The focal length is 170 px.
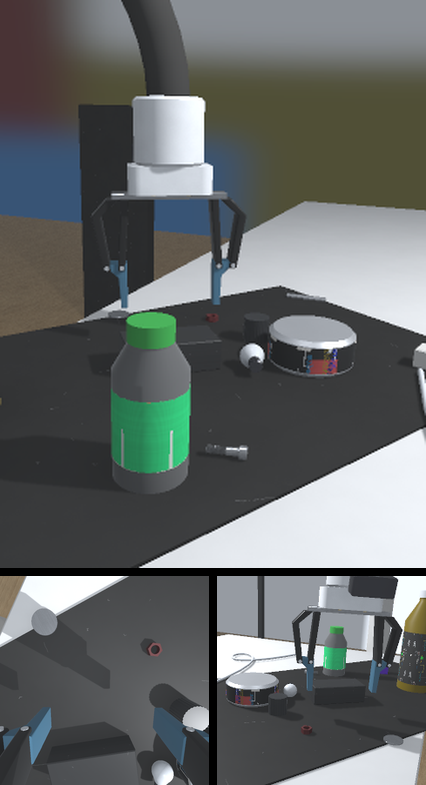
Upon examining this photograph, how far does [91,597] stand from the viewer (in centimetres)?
16.2

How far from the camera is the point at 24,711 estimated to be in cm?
17.7

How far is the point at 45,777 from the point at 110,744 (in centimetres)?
9.3

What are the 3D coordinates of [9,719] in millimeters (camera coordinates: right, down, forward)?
(-105, 43, 177)

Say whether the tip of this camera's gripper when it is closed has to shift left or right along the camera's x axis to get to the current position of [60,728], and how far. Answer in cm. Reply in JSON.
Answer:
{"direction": "left", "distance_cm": 4.8}

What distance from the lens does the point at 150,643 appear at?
0.576 ft

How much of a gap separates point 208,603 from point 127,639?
87 millimetres

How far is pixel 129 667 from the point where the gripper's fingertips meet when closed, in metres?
0.064

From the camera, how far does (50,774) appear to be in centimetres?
16.2

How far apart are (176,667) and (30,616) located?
16.0cm

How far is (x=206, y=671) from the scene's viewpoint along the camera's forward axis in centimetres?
18.9

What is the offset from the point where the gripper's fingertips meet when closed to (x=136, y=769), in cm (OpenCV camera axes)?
(3.3, 5.8, 2.6)

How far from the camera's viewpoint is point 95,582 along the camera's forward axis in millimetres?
162

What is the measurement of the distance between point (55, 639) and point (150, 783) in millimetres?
206

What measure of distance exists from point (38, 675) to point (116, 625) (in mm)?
97

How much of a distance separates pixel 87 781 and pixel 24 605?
0.615 feet

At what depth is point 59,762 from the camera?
0.161 m

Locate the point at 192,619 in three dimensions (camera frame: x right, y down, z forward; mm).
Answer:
(89, -62, 176)

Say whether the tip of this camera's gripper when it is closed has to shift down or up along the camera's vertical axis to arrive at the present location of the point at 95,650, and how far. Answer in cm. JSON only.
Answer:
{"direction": "up", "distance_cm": 6.4}

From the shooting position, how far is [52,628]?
161 mm

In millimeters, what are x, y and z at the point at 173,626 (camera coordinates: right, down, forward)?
(70, -55, 176)

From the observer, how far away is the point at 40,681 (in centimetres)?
17.3
